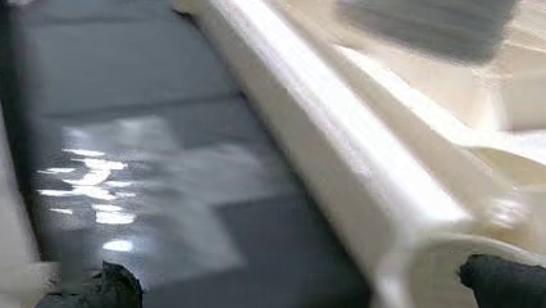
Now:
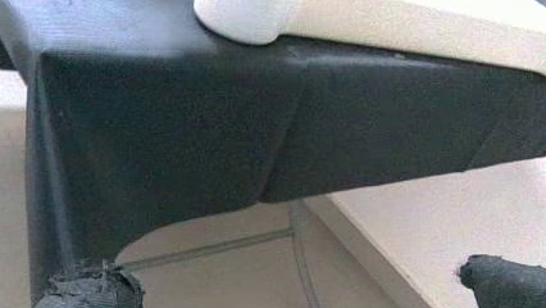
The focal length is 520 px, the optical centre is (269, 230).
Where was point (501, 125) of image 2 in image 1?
out of view
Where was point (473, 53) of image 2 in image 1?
out of view
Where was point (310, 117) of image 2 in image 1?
out of view
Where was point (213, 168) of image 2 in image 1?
out of view
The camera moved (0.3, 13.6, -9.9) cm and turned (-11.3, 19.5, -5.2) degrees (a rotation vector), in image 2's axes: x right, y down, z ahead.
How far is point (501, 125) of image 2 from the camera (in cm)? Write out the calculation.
In image 1: out of view, so can't triangulate
Depth ≈ 50.2 cm
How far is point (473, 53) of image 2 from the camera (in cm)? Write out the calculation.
In image 1: out of view, so can't triangulate
Depth ≈ 43.6 cm
